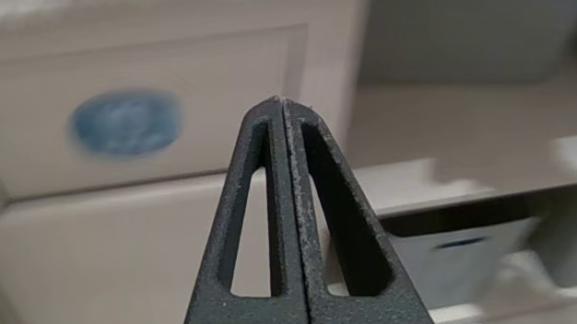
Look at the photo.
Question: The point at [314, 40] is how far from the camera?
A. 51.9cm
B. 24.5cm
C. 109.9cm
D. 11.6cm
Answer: A

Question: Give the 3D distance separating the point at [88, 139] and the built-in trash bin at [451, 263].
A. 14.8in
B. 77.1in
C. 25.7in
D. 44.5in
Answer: C

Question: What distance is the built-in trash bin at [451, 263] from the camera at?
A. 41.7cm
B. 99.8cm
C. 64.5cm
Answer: B

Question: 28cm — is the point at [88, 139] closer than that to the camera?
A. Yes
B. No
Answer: B

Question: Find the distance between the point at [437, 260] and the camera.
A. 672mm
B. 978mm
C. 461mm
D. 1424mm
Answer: B

